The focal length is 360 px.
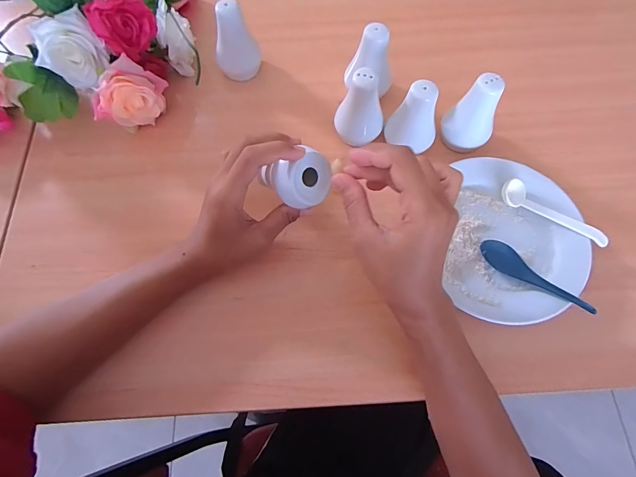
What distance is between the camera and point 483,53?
1.409ft

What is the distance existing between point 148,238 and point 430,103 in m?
0.31

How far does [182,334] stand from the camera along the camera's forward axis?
316 mm

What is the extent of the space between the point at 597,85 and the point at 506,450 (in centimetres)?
39.8

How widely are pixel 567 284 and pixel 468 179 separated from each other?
12.8 centimetres

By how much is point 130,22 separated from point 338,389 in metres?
0.39

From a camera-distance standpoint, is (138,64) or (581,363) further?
(138,64)

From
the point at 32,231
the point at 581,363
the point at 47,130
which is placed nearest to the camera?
the point at 581,363

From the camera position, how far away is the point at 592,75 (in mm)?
407

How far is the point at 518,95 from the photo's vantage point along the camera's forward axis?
0.41 meters

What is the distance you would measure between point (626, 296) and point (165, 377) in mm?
422

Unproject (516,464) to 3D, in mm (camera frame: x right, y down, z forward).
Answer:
(145, 165, 259)

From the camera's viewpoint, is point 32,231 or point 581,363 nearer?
point 581,363

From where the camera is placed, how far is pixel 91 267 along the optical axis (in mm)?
354

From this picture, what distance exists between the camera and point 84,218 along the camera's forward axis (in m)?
0.36

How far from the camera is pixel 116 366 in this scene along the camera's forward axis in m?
0.31

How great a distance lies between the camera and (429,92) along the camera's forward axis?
315 millimetres

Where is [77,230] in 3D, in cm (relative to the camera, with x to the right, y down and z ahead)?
(-24.2, -0.8, 35.8)

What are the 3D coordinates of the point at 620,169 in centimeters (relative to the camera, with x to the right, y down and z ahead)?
(31.7, -7.2, 37.5)

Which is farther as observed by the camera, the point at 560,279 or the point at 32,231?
the point at 32,231

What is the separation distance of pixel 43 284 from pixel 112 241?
0.07 metres

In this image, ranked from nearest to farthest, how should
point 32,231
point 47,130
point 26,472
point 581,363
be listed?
point 26,472 < point 581,363 < point 32,231 < point 47,130

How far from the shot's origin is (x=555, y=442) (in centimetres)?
92.0
